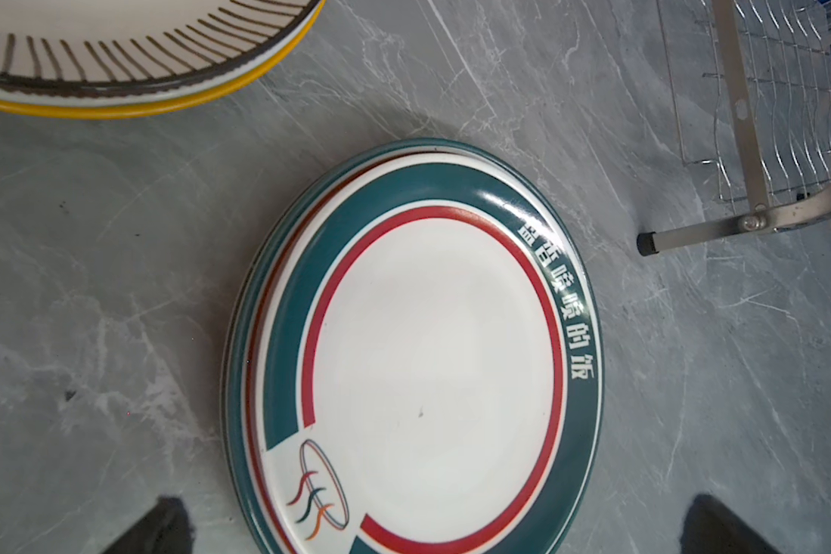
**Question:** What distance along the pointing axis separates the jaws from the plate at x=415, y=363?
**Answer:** 4.4 inches.

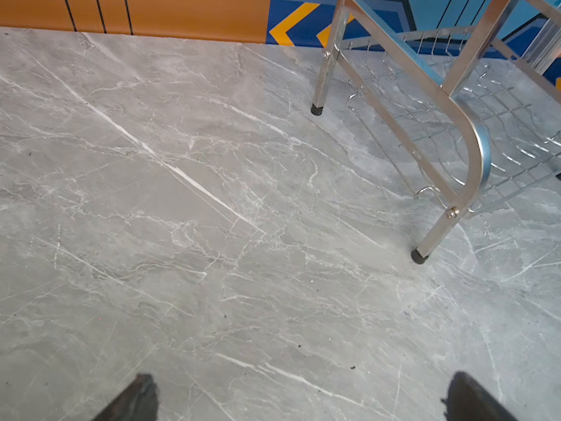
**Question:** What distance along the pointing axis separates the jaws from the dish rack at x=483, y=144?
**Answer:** 7.5 inches.

